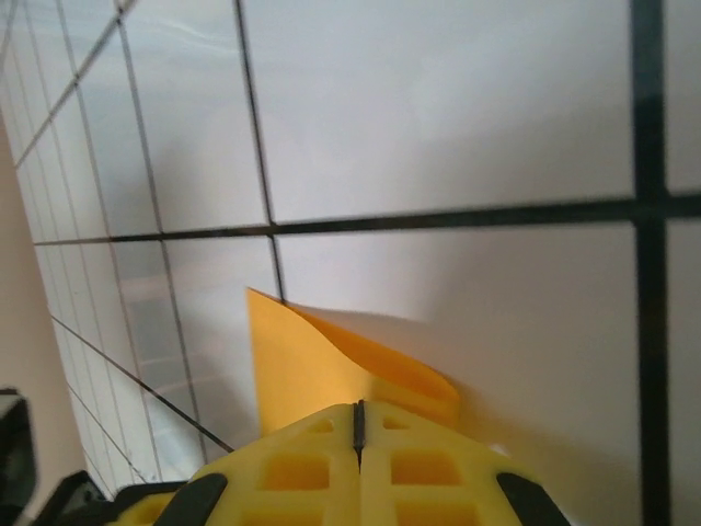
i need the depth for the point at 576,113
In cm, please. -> ~6.5 centimeters.
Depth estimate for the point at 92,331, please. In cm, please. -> ~39.1 centimeters.
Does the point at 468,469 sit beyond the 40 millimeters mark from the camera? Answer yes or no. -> Yes.
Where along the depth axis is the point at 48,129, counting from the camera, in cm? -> ~35.6 centimeters.
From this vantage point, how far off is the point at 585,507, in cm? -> ~7.7 centimeters.
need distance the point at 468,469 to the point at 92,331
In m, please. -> ~0.414 meters.
